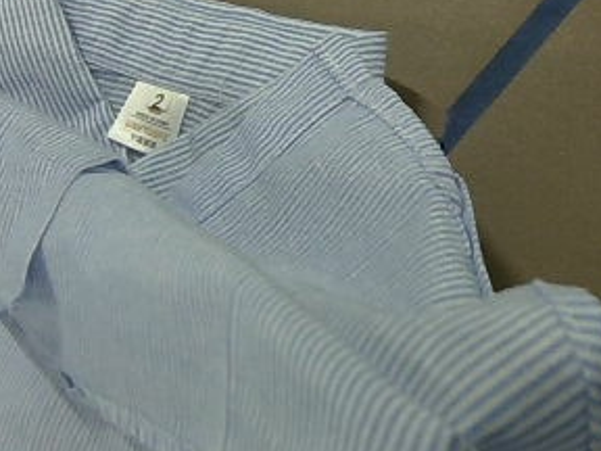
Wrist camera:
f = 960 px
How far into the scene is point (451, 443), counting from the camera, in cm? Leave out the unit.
19.7
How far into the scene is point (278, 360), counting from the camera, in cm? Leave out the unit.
23.2
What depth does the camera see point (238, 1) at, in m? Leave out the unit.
0.349
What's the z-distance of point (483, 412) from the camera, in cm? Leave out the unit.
19.9
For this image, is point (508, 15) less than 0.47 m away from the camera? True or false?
true
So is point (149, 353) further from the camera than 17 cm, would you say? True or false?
true
